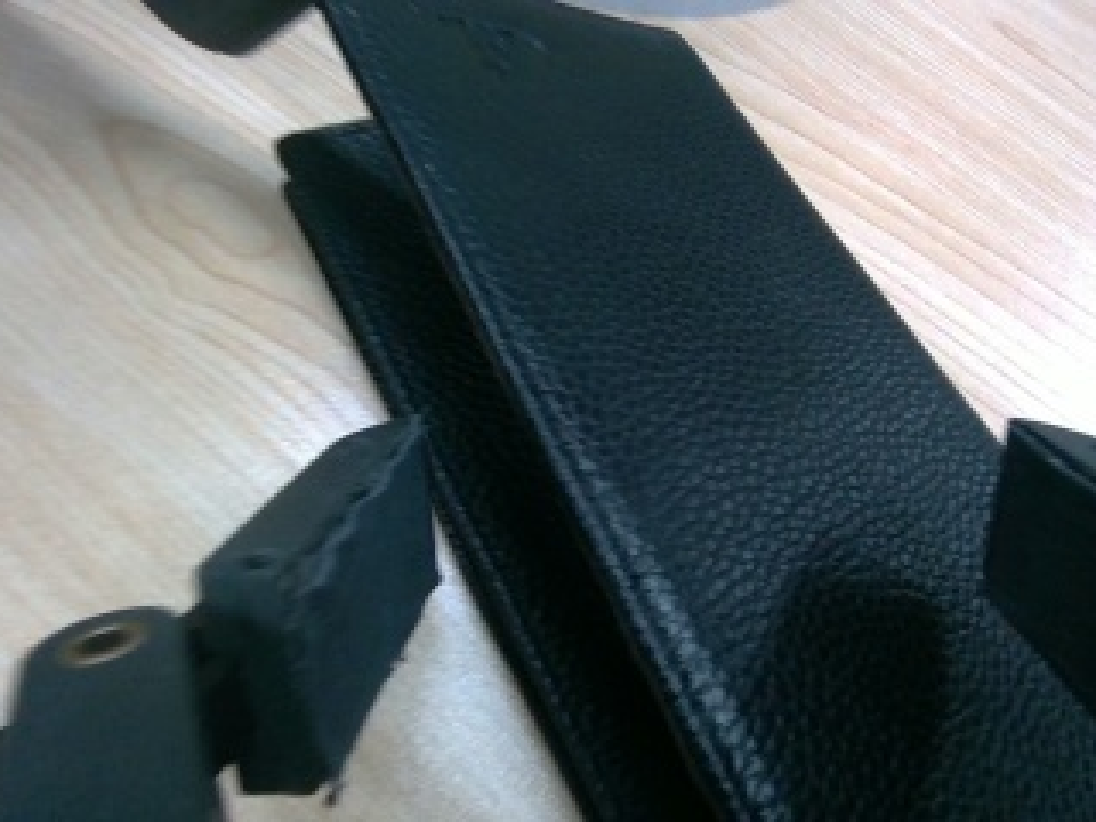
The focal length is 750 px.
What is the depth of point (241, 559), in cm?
6.3
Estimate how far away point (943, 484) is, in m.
0.107
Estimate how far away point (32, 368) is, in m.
0.119
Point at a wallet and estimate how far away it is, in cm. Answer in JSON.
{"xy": [714, 453], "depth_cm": 9.3}
